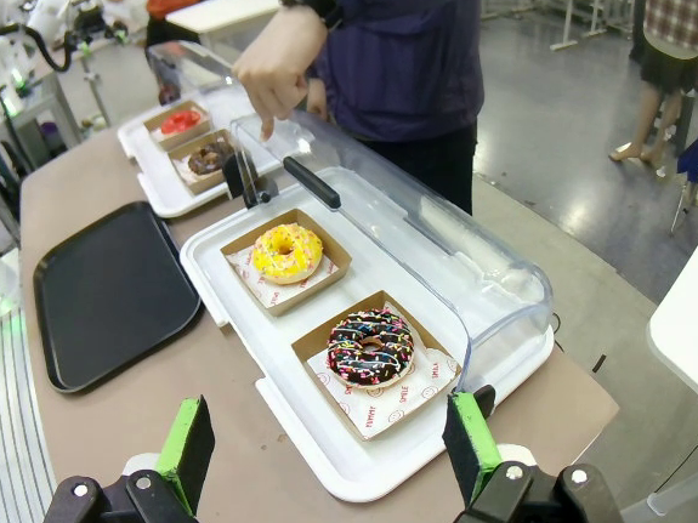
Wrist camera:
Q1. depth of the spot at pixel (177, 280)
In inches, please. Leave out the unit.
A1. 23.9

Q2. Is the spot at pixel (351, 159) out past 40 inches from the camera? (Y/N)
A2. N

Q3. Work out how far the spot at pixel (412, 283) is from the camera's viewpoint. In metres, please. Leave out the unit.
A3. 0.561

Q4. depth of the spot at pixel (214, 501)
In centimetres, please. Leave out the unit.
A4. 39.2

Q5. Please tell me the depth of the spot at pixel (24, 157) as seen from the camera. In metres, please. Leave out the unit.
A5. 2.188

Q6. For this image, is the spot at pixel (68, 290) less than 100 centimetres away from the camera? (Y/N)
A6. Y

